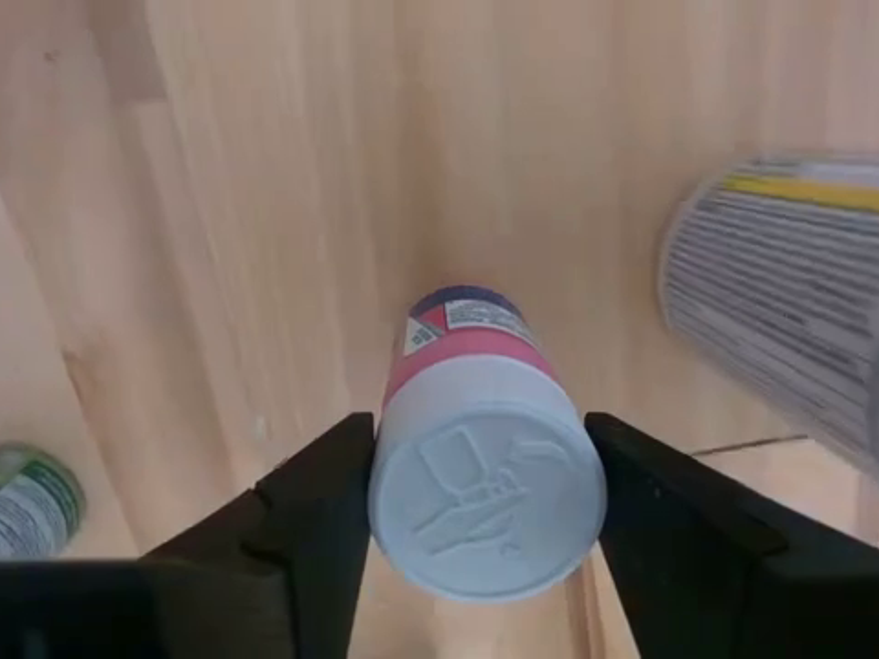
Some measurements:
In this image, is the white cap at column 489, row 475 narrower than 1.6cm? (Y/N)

N

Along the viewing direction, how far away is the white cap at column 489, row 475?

9.0cm

